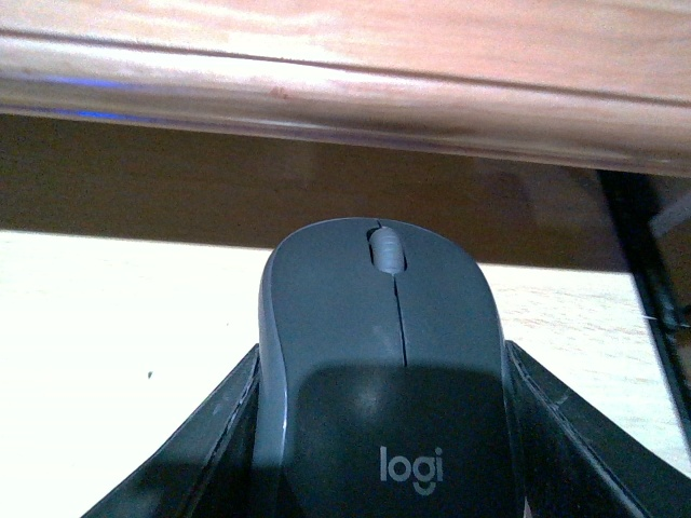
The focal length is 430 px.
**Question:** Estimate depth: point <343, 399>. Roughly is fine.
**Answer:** Around 78 mm.

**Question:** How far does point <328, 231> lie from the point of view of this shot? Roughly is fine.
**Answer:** Around 105 mm.

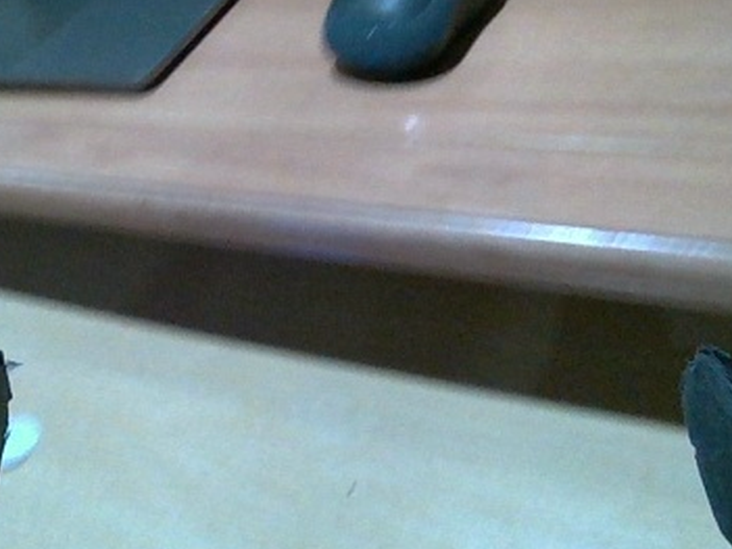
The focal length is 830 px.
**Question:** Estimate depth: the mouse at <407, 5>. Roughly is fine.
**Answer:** Around 300 mm.

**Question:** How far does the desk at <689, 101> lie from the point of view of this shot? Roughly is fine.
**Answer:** Around 275 mm.

